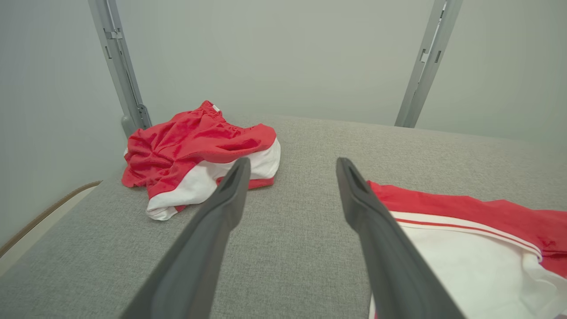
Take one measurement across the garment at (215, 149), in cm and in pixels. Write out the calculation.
Real size ≈ 22.1 cm
Edge pixels: (122, 181), (274, 130)
Size in pixels = √((274 − 122)² + (181 − 130)²) = 160 px
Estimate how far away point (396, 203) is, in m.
0.245
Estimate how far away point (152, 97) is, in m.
0.818
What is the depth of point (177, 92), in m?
0.797
